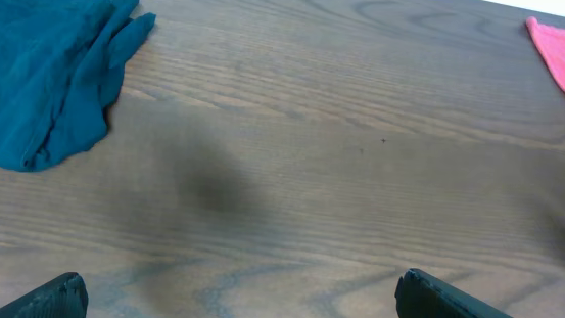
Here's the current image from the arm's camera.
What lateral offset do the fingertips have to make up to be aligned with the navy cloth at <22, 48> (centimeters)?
left: 23.7 cm
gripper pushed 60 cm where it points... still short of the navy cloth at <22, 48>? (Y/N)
N
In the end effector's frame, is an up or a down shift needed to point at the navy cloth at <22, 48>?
up
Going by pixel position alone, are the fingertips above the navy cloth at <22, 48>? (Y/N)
N
